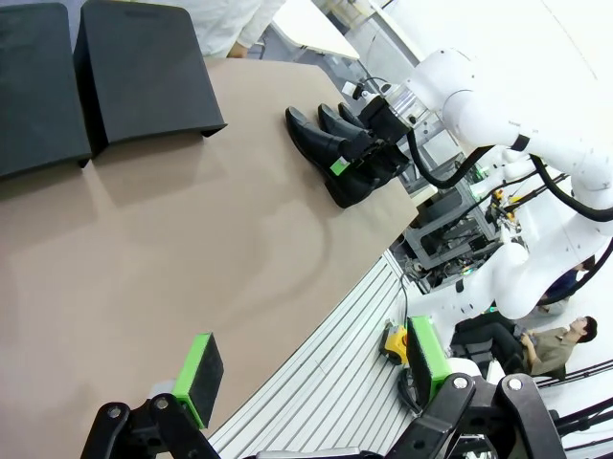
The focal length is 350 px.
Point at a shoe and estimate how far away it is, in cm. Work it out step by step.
Location: (350, 186)
Edge pixels: (289, 107), (363, 198)
Span in the image = √((363 − 289)² + (198 − 107)²) = 117 px
True span ≈ 27.1 cm
Distance = focal length × true span / span in the image = 350 × 27.1 / 117 = 81.1 cm
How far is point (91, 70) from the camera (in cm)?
36.2
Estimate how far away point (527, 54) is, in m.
2.628
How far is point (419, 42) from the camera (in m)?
3.271
